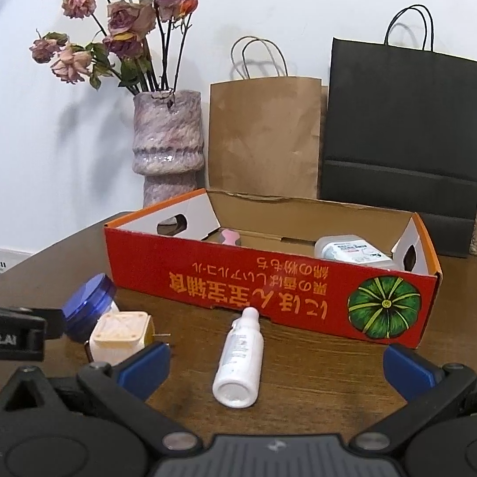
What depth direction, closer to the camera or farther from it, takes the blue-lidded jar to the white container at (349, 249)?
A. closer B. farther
B.
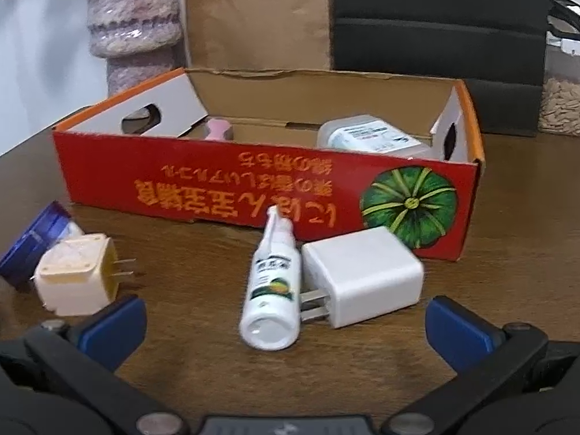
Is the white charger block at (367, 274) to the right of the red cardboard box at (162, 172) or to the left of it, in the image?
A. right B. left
A.
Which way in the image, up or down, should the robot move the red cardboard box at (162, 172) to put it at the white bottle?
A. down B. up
A.
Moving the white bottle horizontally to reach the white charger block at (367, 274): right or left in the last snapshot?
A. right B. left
A.
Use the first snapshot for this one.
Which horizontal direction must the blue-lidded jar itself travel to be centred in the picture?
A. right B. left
A.
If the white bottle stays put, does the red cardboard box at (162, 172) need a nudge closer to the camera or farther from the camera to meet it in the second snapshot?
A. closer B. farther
A.
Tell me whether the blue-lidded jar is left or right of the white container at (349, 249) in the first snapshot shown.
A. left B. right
A.
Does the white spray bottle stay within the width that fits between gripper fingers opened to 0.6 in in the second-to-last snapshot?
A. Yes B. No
B.
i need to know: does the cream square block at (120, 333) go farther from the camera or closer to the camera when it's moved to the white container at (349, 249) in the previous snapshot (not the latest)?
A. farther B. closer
A.
